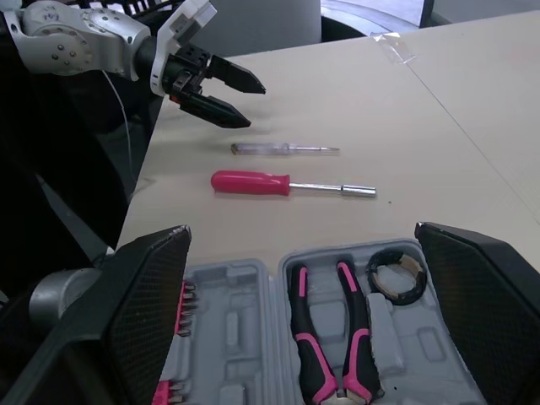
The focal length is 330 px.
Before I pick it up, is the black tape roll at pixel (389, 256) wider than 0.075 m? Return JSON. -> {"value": false}
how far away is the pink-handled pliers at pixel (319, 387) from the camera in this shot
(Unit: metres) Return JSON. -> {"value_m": 0.203}
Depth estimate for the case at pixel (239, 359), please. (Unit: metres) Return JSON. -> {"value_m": 0.234}
